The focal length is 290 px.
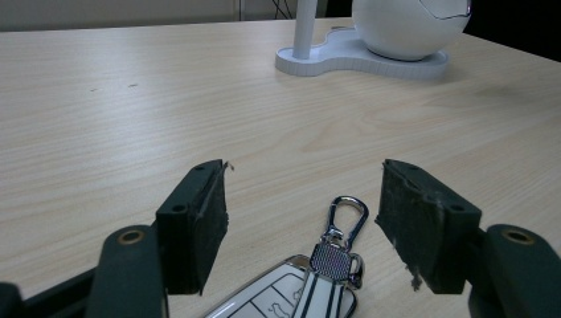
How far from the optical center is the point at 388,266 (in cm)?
13.5

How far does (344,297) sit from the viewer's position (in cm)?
10.3

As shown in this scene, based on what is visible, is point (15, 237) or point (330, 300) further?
point (15, 237)

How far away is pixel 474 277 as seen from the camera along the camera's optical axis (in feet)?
0.214

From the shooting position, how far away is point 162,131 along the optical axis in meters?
0.205

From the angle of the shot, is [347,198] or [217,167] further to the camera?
[347,198]

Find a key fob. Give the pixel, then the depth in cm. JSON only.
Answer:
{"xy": [291, 298], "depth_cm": 10.4}

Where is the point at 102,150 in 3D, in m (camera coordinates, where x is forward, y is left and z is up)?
(0.182, 0.113, 0.006)

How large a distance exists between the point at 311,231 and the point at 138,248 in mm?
100

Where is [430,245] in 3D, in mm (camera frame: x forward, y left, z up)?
(73, -39, -22)

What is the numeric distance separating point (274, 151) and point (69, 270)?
0.417ft

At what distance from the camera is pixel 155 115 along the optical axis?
0.723ft

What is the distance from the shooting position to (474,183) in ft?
0.635

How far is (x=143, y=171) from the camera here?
17.0 centimetres

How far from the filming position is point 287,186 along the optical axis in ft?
0.568

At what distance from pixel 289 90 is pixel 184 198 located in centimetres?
22.2

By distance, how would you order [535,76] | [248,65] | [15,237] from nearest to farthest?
[15,237] → [248,65] → [535,76]

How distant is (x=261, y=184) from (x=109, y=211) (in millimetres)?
81
